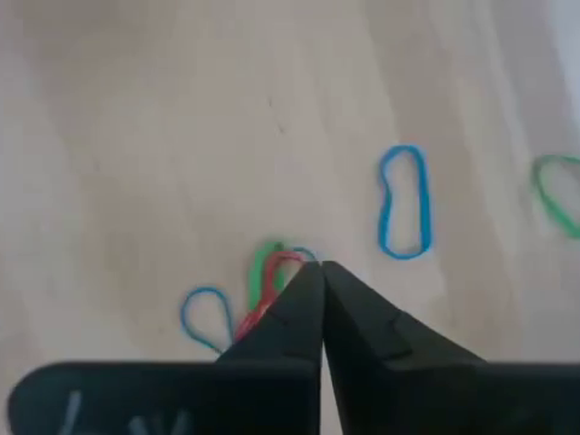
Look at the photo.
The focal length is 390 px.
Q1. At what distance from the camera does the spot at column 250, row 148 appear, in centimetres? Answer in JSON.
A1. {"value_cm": 22.2}

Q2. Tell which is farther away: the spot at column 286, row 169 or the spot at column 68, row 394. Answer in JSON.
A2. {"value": "spot at column 286, row 169"}

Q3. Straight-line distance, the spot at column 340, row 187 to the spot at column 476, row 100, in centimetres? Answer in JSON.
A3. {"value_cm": 11.4}

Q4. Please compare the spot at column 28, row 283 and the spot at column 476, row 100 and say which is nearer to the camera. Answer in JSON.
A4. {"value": "spot at column 28, row 283"}

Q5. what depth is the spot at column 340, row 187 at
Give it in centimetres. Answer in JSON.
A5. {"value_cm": 23.8}

